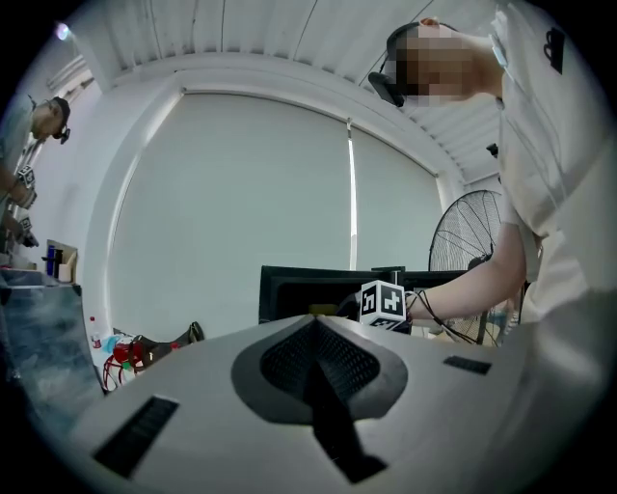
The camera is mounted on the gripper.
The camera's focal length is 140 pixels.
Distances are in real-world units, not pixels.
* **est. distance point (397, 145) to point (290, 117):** 52.1 in
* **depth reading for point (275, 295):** 11.3 in
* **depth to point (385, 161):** 54.1 in
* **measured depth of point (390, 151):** 56.9 in
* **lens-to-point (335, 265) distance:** 40.8 in
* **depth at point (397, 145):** 56.9 in
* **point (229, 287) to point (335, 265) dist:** 28.3 in
